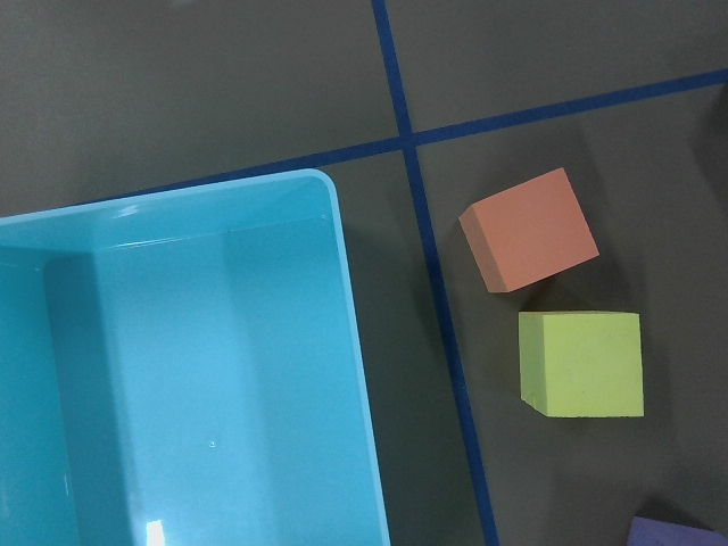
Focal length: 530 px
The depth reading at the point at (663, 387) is 0.388 m.
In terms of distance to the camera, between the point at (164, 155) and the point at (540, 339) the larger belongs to the point at (164, 155).
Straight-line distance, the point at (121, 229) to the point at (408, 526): 0.293 m.
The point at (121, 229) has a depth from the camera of 0.352 m.
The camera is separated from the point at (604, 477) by 0.387 m.
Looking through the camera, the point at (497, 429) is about 0.390 m away.
